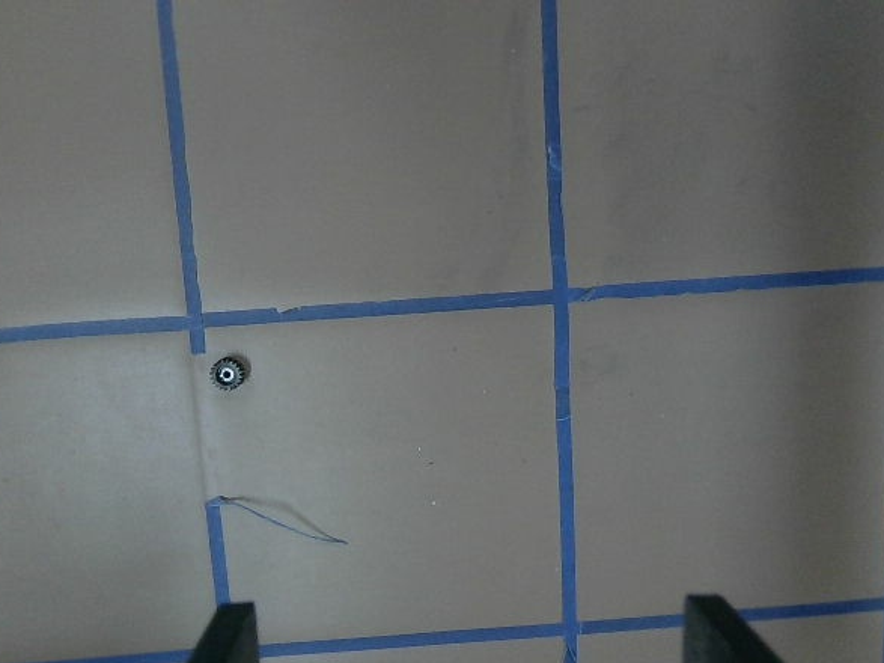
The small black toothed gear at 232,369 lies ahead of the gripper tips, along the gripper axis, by 31 cm.
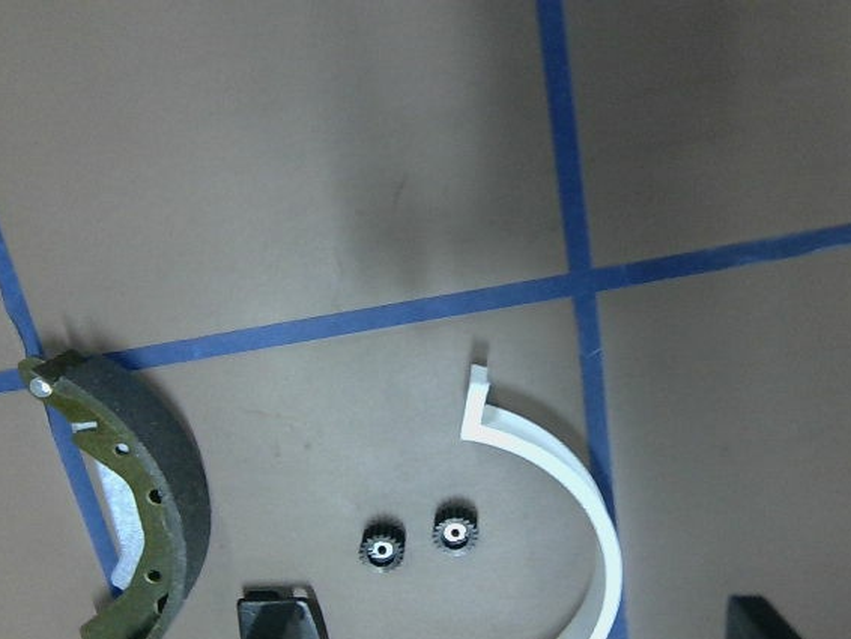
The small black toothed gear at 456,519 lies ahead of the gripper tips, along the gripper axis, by 16 cm.
